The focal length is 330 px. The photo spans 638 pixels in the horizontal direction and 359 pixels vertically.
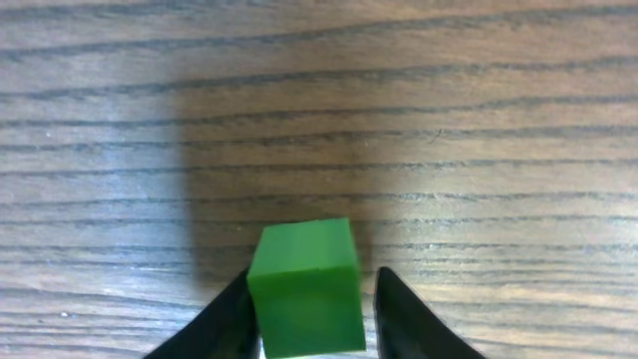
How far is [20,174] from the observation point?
9.7cm

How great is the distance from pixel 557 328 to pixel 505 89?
88mm

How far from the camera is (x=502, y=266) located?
0.11 meters

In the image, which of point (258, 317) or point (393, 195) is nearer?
point (258, 317)

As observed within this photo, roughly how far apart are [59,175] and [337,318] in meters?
0.09

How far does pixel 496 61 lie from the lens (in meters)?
0.09

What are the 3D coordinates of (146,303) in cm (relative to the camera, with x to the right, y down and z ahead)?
(-5.8, 4.1, 11.0)

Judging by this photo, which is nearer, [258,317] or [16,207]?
[258,317]

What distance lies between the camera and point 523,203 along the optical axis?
0.10 m

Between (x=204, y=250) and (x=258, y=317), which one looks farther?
(x=204, y=250)

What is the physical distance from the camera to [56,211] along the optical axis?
0.330ft

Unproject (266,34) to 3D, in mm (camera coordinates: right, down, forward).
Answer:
(-14, -40, 88)

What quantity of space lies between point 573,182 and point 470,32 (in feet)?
0.19

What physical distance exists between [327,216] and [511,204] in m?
0.06

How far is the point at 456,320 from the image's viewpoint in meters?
0.11

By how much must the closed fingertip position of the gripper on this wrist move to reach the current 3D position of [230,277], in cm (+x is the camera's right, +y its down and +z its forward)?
(-2.9, 0.1, 0.8)

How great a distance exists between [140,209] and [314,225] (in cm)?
5.4

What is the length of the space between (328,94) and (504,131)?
2.10 inches

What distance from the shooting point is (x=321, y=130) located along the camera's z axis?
0.312ft

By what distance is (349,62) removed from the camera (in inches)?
3.56

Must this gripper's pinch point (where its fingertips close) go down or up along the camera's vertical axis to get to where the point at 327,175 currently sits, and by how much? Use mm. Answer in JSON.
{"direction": "up", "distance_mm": 33}

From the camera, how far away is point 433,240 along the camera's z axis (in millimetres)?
105

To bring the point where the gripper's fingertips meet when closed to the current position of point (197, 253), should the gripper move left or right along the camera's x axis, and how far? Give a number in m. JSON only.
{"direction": "left", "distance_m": 0.039}

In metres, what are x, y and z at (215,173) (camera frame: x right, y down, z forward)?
(-0.031, -0.003, 0.098)

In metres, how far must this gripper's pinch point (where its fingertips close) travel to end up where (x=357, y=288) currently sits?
0.03
